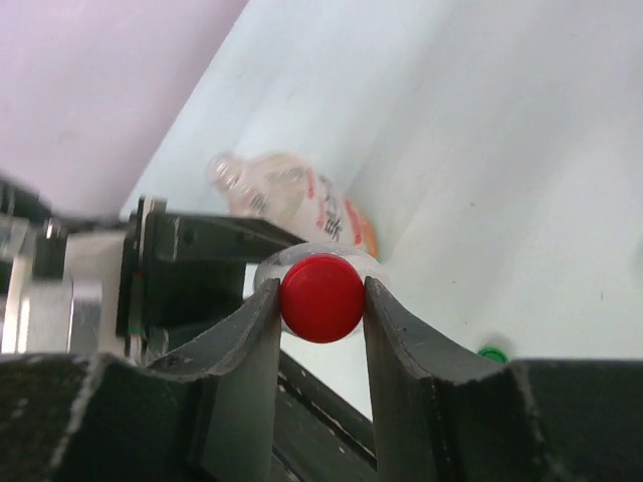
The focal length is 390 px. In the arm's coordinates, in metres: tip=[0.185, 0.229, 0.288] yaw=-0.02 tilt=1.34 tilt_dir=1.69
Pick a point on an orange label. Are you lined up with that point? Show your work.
Orange label: pixel (291, 196)
Spot straight below the gripper: (322, 287)
Gap right in the picture ≈ -0.082 m
Gap up in the picture ≈ 0.110 m
Picture right, in the arm's axes = (cos(yaw), sin(yaw)) = (cos(-0.02), sin(-0.02)) = (1.000, -0.020)
Picture up, in the arm's axes = (-sin(yaw), cos(yaw)) = (0.020, 1.000)
Move = gap right × picture right + gap up × picture up = -0.082 × (1.000, -0.020) + 0.110 × (0.020, 1.000) = (-0.080, 0.112) m
Goal = tip + move = (0.185, 0.229) + (-0.080, 0.112) = (0.105, 0.341) m
Length of the move = √((-0.080)² + 0.112²) = 0.138 m
Lined up (within 0.02 m)? 0.138 ≥ 0.02, so no
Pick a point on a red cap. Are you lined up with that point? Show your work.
Red cap: pixel (320, 298)
Spot straight below the gripper: (322, 287)
Gap right in the picture ≈ 0.007 m
Gap up in the picture ≈ -0.008 m
Picture right, in the arm's axes = (cos(yaw), sin(yaw)) = (cos(-0.02), sin(-0.02)) = (1.000, -0.020)
Picture up, in the arm's axes = (-sin(yaw), cos(yaw)) = (0.020, 1.000)
Move = gap right × picture right + gap up × picture up = 0.007 × (1.000, -0.020) + (-0.008) × (0.020, 1.000) = (0.007, -0.008) m
Goal = tip + move = (0.185, 0.229) + (0.007, -0.008) = (0.192, 0.221) m
Length of the move = √(0.007² + (-0.008)²) = 0.011 m
Lined up (within 0.02 m)? 0.011 < 0.02, so yes
